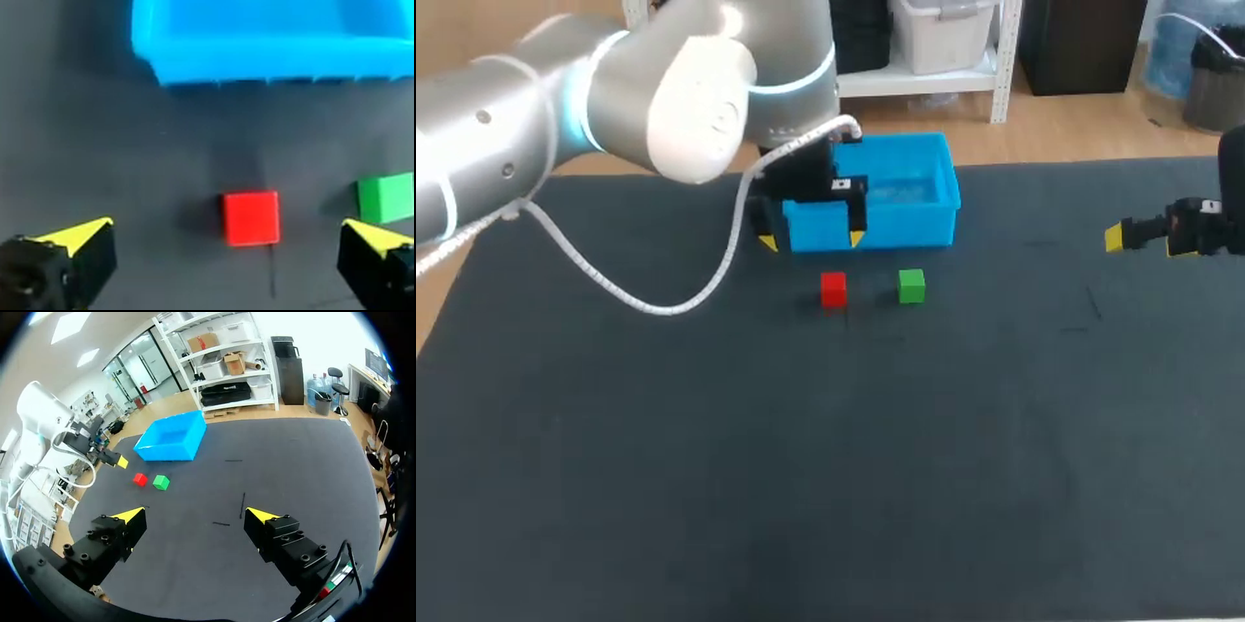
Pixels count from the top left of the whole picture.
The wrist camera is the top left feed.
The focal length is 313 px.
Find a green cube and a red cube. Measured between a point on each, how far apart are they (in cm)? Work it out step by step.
Green cube: at (386, 194), depth ≈ 17.4 cm
Red cube: at (250, 219), depth ≈ 16.7 cm
Difference in the image plane ≈ 8.8 cm
Depth difference = 17.4 - 16.7 = 0.7 cm
Straight-line distance = √(difference in the image plane² + depth difference²) = √(8.8² + 0.7²) = 8.8 cm
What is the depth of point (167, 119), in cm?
20.8
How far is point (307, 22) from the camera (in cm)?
22.8
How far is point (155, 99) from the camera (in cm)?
21.0
